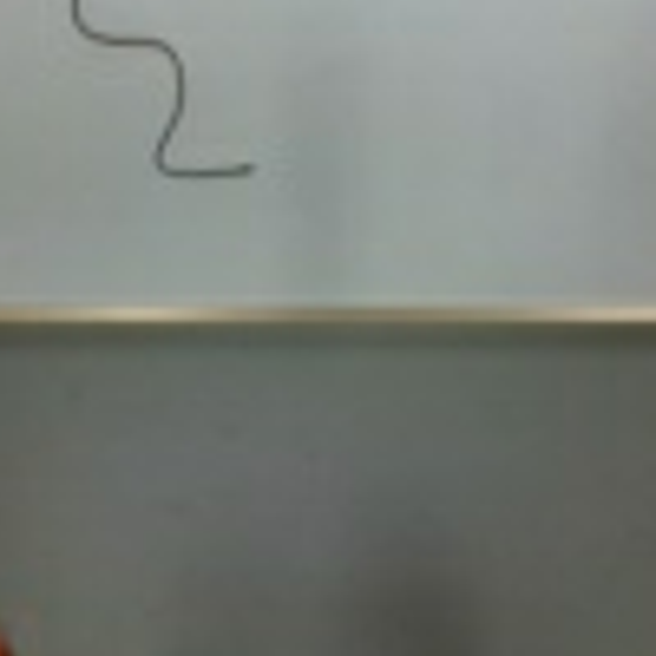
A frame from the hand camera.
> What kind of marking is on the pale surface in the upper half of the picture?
a dark, wavy line
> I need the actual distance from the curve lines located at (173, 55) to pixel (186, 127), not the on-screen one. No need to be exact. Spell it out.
Twenty-one millimetres
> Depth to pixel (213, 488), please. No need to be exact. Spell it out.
Three hundred fifty-seven millimetres
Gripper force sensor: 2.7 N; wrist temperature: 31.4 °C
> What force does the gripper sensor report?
2.7 N
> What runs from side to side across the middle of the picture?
a thin, shiny beige strip
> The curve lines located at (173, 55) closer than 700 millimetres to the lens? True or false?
True
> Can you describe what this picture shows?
A pale surface with a dark squiggly line on it sits above a thin shiny strip, with a plain darker grey area below.
